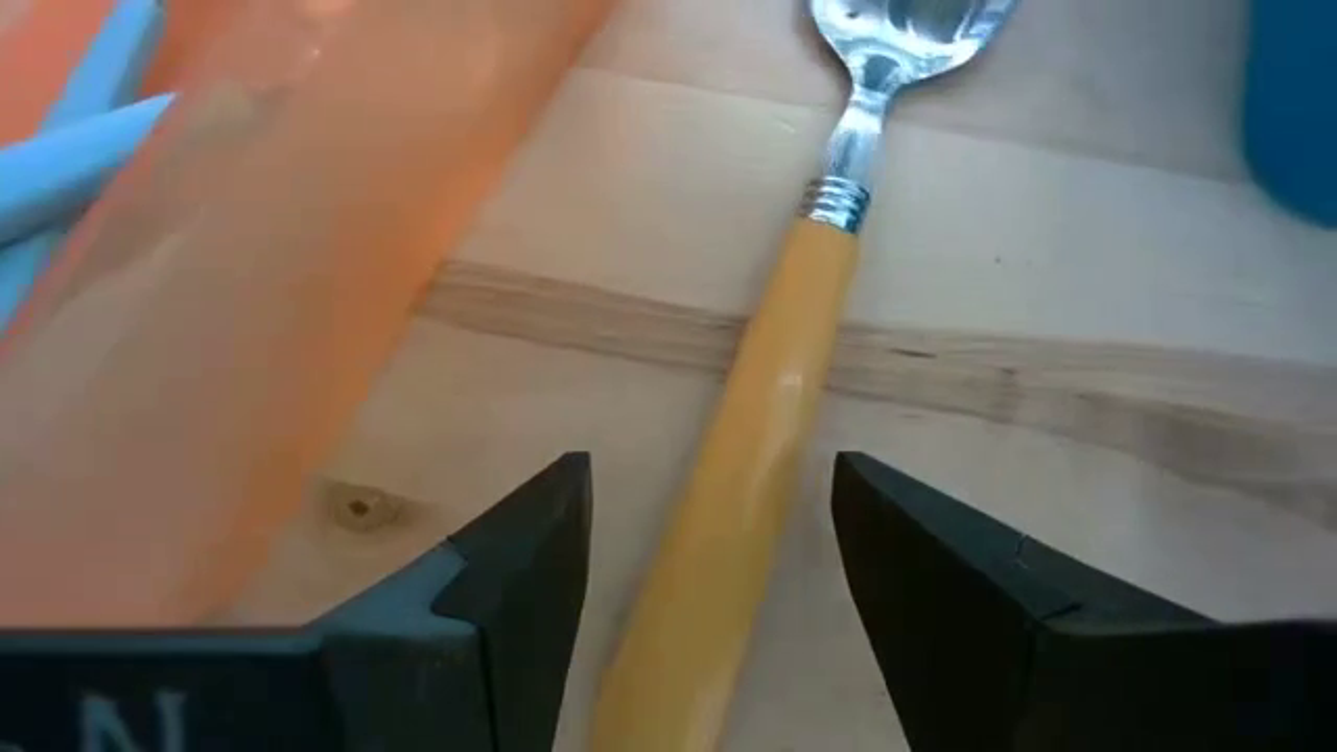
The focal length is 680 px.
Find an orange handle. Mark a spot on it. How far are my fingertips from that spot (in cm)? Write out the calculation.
Where the fingertips would meet: at (731, 487), depth ≈ 10.9 cm
Orange handle: at (671, 677), depth ≈ 10.4 cm
Ahead = object depth - fingertip depth = 10.4 - 10.9 = -0.5 cm
Right of the fingertips ≈ -1.0 cm
Down from the fingertips ≈ 2.9 cm
Distance = √(ahead² + right² + down²) = √((-0.5)² + (-1.0)² + 2.9²) = 3.1 cm
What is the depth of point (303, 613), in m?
0.12
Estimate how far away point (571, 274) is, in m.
0.13
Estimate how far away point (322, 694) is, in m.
0.04
